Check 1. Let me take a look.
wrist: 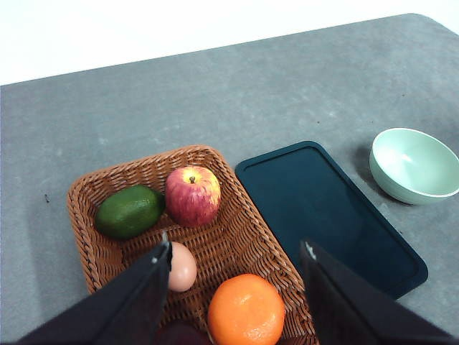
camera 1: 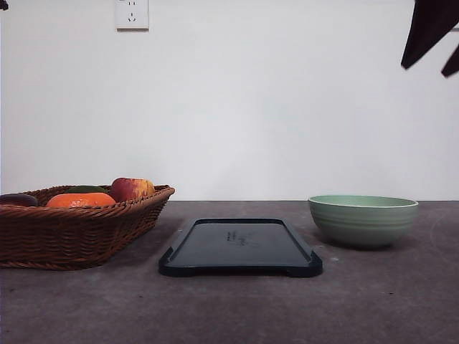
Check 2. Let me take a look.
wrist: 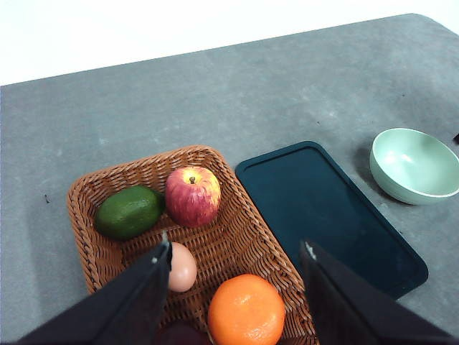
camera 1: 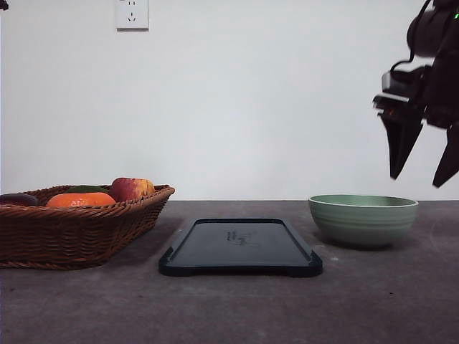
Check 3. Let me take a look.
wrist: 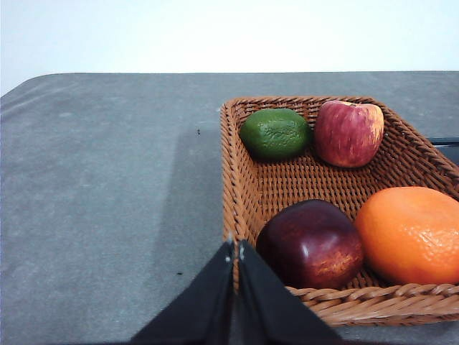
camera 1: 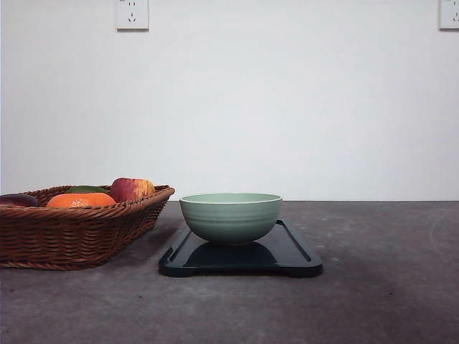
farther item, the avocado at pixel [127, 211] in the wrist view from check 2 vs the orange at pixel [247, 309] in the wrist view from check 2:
avocado
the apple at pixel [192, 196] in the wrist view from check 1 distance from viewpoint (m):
0.386
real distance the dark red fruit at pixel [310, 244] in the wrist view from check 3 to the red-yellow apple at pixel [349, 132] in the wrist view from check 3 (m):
0.171
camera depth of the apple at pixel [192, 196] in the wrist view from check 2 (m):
0.385
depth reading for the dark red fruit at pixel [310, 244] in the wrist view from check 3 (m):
0.198
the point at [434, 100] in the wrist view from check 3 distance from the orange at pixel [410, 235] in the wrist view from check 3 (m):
0.476
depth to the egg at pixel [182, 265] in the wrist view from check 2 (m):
0.360
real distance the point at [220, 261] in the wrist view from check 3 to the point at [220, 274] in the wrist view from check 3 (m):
0.009
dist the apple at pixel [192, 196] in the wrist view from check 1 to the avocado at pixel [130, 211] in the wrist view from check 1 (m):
0.075
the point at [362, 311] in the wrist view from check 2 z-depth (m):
0.079
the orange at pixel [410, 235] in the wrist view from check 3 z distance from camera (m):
0.206
